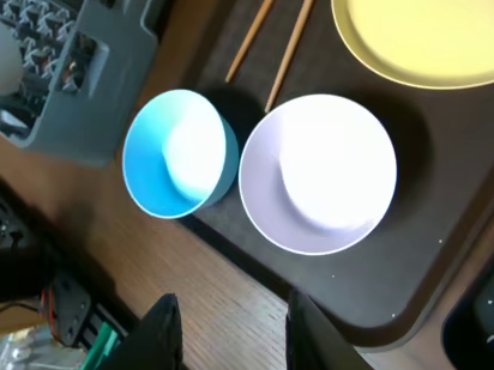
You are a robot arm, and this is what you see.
Question: To place the yellow plate at [446, 28] at the blue bowl at [179, 150], which direction across the image would it travel, left or right?
A. right
B. left
Answer: B. left

Question: With the gripper fingers opening to 54 mm, is the blue bowl at [179, 150] too wide to fit between them?
A. Yes
B. No
Answer: A. Yes

Question: Keeping the blue bowl at [179, 150] where it is, which way must the brown tray at [464, 132] be moved to reach it, right or left?
A. right
B. left
Answer: B. left

Question: Relative to where the brown tray at [464, 132] is, is the blue bowl at [179, 150] farther from the lens or closer to it?
A. farther
B. closer
Answer: A. farther

Question: Tell me whether the yellow plate at [446, 28] needs to go down or up in the image to reach the brown tray at [464, 132].
A. down
B. up
Answer: A. down

